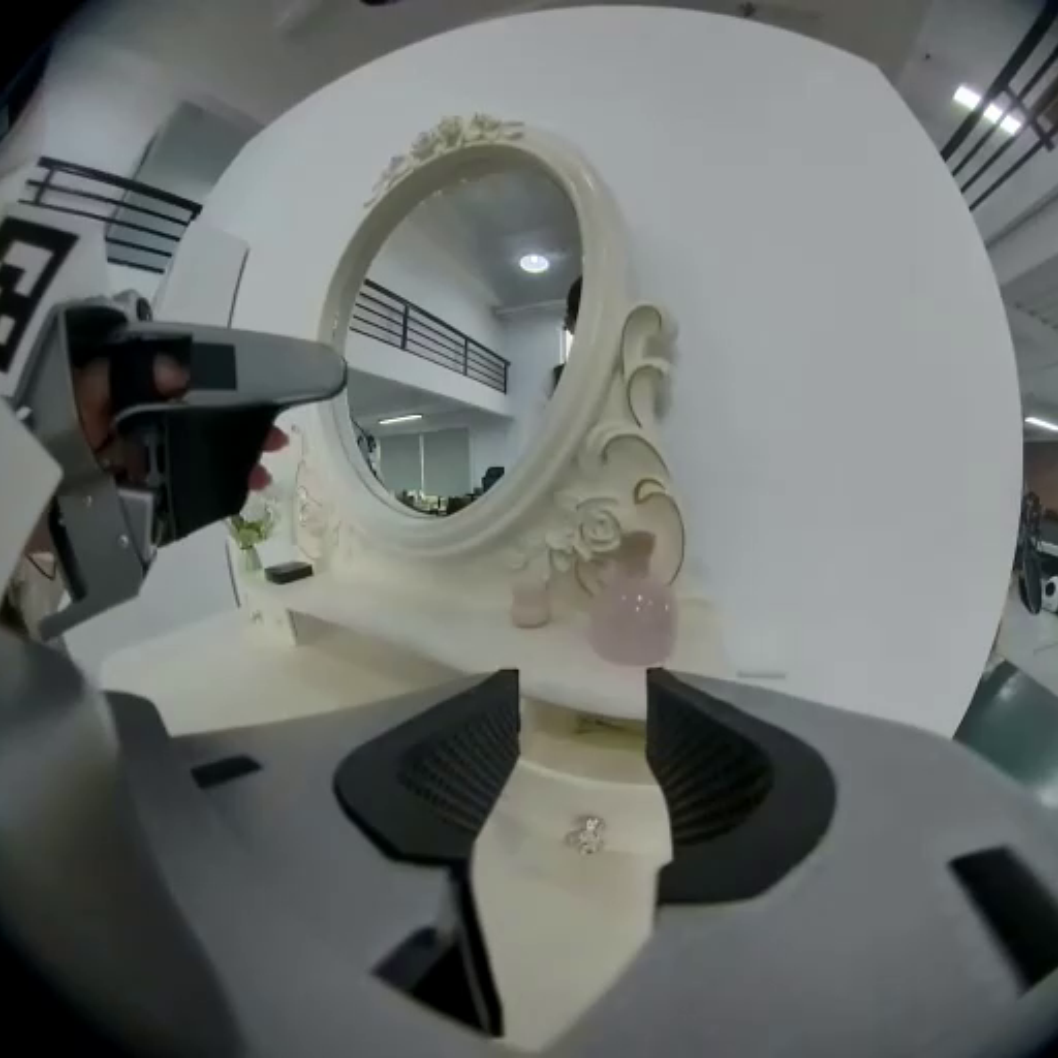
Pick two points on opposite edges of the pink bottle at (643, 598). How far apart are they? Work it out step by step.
Real size ~ 6.6 cm
Opposite edges: (596, 598), (674, 598)
Size in pixels = 674 - 596 = 78 px
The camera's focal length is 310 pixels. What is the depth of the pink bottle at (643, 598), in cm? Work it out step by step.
Depth = focal length * real size / size in pixels = 310 * 6.6 / 78 = 26.2 cm
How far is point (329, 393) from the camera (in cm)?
12.4
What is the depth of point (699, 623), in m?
0.300
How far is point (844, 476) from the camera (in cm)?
27.6
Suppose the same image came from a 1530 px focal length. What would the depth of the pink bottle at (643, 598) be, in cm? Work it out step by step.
Depth = focal length * real size / size in pixels = 1530 * 6.6 / 78 = 129.5 cm
